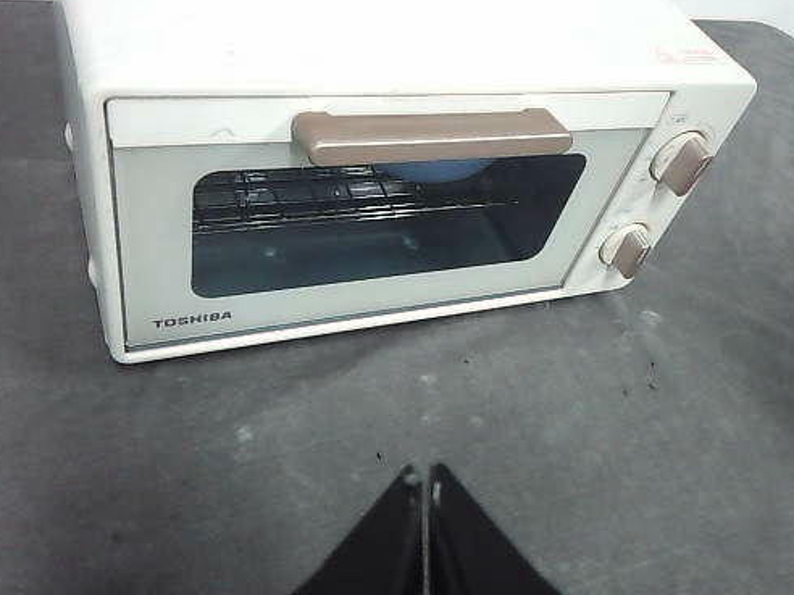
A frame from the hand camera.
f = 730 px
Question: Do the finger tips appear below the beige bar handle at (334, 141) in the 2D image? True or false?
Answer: True.

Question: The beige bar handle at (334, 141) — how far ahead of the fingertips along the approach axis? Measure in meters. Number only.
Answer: 0.206

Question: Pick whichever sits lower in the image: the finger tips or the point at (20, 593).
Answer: The point at (20, 593).

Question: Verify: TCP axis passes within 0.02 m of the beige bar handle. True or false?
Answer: False.

